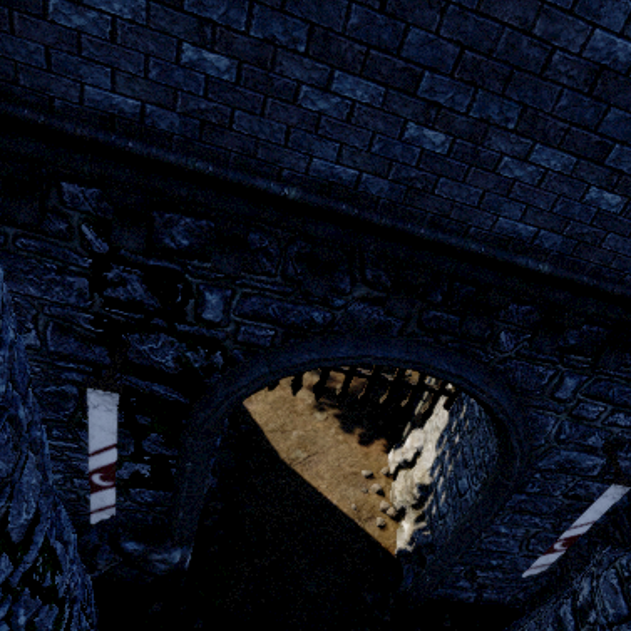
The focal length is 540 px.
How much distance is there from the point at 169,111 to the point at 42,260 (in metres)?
2.61

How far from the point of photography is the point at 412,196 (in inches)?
201

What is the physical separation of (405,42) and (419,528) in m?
10.2

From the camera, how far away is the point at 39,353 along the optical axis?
24.0ft

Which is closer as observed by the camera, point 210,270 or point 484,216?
point 484,216

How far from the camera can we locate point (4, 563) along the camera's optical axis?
5122mm

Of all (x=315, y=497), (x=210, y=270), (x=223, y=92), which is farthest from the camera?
(x=315, y=497)

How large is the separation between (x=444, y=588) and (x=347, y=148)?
9.67 metres

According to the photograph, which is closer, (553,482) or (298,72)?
(298,72)

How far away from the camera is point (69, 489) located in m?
9.04

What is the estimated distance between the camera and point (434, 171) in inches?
195

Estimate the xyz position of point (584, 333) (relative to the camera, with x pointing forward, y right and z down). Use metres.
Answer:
(6.53, 3.53, 0.24)

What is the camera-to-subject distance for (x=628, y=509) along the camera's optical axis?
8677 millimetres

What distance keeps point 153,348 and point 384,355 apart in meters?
2.91

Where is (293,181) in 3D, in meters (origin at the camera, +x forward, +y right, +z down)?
(5.14, -0.16, -1.22)

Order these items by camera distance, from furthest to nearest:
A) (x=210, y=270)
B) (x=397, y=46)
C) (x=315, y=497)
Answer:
(x=315, y=497), (x=210, y=270), (x=397, y=46)

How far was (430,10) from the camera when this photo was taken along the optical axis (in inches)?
166

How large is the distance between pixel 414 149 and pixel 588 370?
165 inches

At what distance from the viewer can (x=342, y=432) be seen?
14.7 metres

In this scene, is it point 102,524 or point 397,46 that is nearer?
point 397,46

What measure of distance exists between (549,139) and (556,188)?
487mm

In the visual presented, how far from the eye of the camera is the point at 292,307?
660cm

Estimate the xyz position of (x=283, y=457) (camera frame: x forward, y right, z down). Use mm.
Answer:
(13642, -727, 3633)
